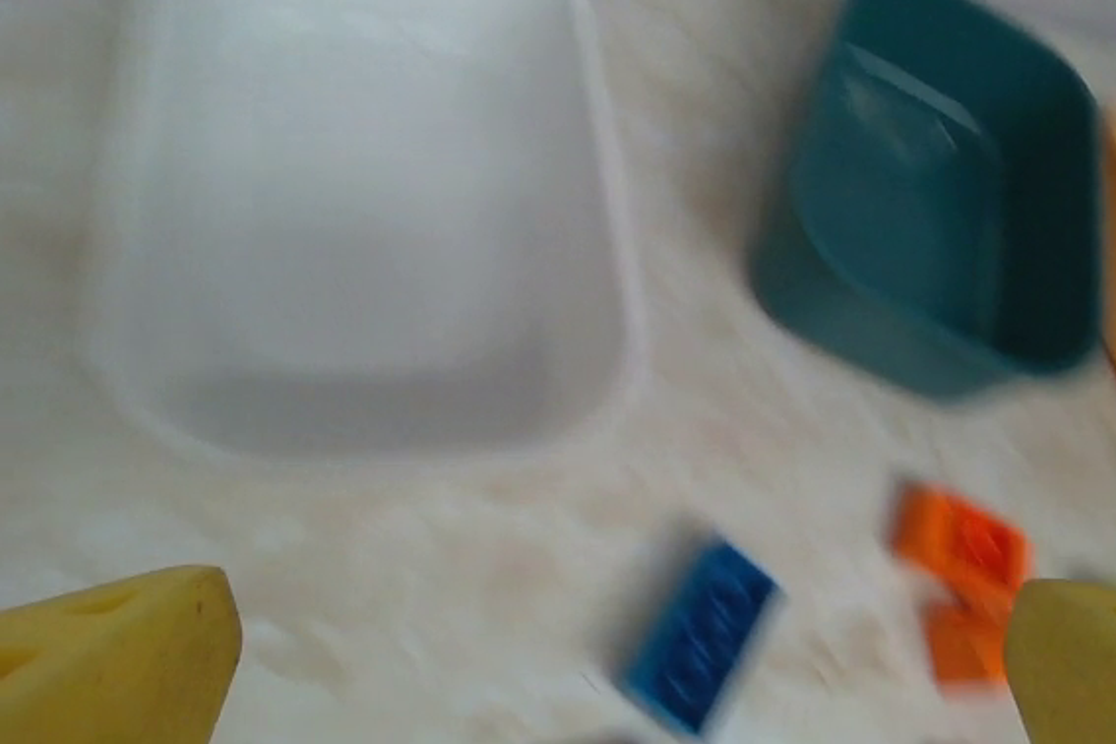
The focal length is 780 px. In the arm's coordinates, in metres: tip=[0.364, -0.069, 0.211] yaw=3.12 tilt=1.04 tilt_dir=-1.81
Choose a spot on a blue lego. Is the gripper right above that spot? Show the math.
Blue lego: pixel (689, 658)
Going straight down, the gripper lands at: (416, 725)
Gap right in the image ≈ 0.088 m
Gap up in the image ≈ 0.022 m
Image right, in the arm's axes = (cos(yaw), sin(yaw)) = (cos(3.12), sin(3.12)) = (-1.000, 0.022)
Image up, in the arm's axes = (-sin(yaw), cos(yaw)) = (-0.022, -1.000)
Move = gap right * image right + gap up * image up = 0.088 * (-1.000, 0.022) + 0.022 * (-0.022, -1.000) = (-0.088, -0.020) m
New position = tip + move = (0.364, -0.069) + (-0.088, -0.020) = (0.276, -0.089) m
Length of the move = sqrt((-0.088)^2 + (-0.020)^2) = 0.090 m
Lined up (within 0.02 m)? 0.090 >= 0.02, so no
